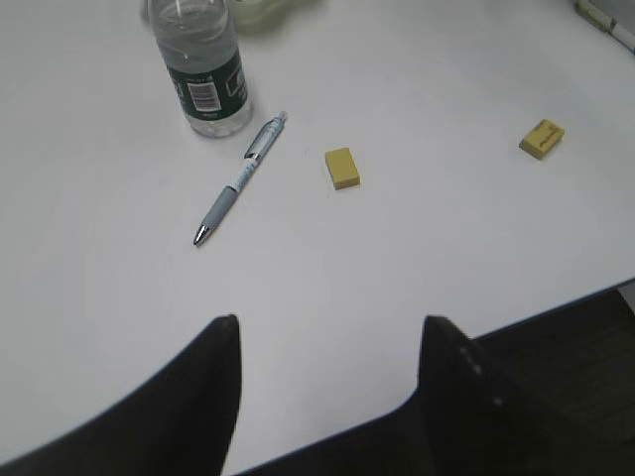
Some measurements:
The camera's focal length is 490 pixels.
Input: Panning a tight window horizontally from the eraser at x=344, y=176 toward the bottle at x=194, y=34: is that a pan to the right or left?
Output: left
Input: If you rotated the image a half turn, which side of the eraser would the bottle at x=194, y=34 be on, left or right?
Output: right
